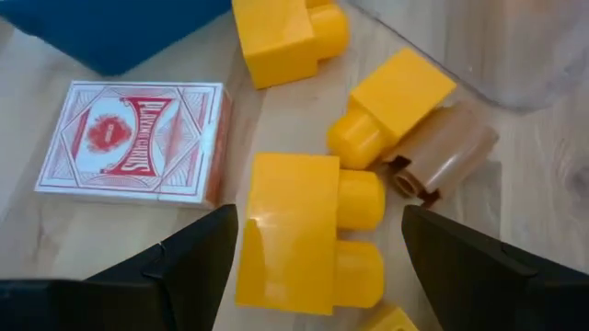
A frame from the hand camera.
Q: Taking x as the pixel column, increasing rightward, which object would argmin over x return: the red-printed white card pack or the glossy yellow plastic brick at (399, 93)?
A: the red-printed white card pack
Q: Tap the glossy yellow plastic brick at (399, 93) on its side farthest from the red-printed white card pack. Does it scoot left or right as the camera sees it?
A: left
